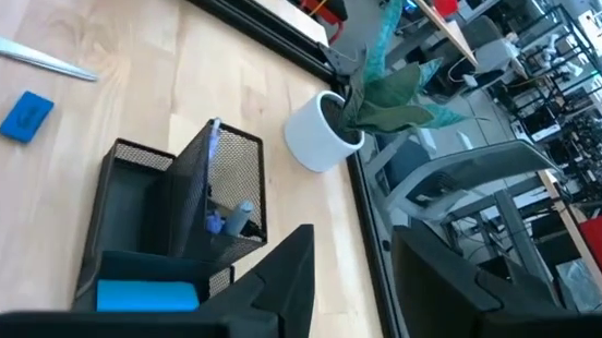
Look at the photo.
Tell me the distance from the viewpoint to the spot at (394, 302). Answer: about 46.3 centimetres
The spot at (81, 108): more than 50 centimetres from the lens or not? Answer: no
Point to a tiny blue block, then give the depth in centimetres. Don't guess: give 'skip' if it isn't shown. Answer: (26, 116), 28.4 centimetres
